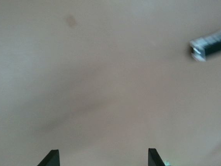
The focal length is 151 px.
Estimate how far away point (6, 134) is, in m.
0.530
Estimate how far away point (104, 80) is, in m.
0.479
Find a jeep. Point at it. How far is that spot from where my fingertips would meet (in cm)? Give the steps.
Where the fingertips would meet: pixel (104, 151), depth ≈ 16.4 cm
Jeep: pixel (213, 43), depth ≈ 44.2 cm
Ahead = object depth - fingertip depth = 44.2 - 16.4 = 27.8 cm
Right of the fingertips ≈ 30.7 cm
Down from the fingertips ≈ -21.3 cm
Distance = √(ahead² + right² + down²) = √(27.8² + 30.7² + (-21.3)²) = 46.6 cm
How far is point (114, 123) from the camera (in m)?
0.551
